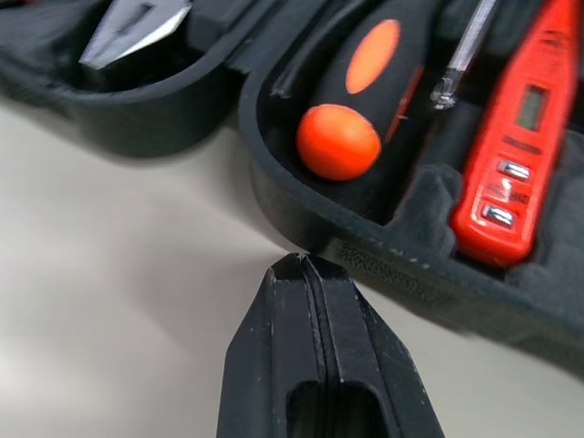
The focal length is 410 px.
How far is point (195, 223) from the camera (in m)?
0.109
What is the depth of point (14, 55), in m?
0.100
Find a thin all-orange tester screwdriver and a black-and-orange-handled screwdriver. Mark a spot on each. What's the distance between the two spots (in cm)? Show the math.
Thin all-orange tester screwdriver: pixel (518, 141), depth ≈ 9.6 cm
Black-and-orange-handled screwdriver: pixel (366, 87), depth ≈ 10.1 cm
Offset across the image ≈ 3.8 cm
Depth offset = 10.1 - 9.6 = 0.5 cm
Distance = sqrt(offset across the image^2 + depth offset^2) = sqrt(3.8^2 + 0.5^2) = 3.8 cm
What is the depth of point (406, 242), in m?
0.076
